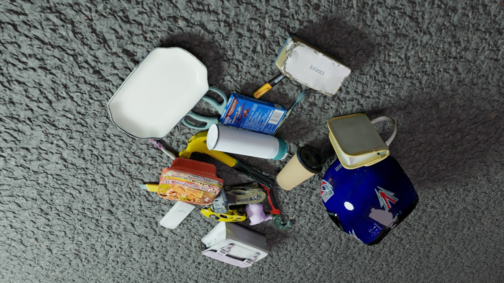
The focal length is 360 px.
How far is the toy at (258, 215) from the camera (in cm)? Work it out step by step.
Edge pixels: (249, 223), (272, 217)
Real size across the view ~ 7.9 cm
Size in pixels = sqrt((272 - 249)**2 + (223 - 217)**2) = 24 px
Depth = focal length * real size / size in pixels = 360 * 7.9 / 24 = 118.5 cm
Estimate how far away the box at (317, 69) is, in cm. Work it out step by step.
Edge pixels: (280, 50), (342, 84)
Real size across the view ~ 16.8 cm
Size in pixels = sqrt((342 - 280)**2 + (84 - 50)**2) = 71 px
Depth = focal length * real size / size in pixels = 360 * 16.8 / 71 = 85.2 cm
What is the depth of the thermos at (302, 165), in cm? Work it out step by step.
Edge pixels: (316, 151), (285, 190)
Real size across the view ~ 14.8 cm
Size in pixels = sqrt((316 - 285)**2 + (190 - 151)**2) = 50 px
Depth = focal length * real size / size in pixels = 360 * 14.8 / 50 = 106.6 cm
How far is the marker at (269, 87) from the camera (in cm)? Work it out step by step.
Edge pixels: (254, 97), (283, 74)
Real size across the view ~ 9.3 cm
Size in pixels = sqrt((283 - 254)**2 + (97 - 74)**2) = 37 px
Depth = focal length * real size / size in pixels = 360 * 9.3 / 37 = 90.5 cm
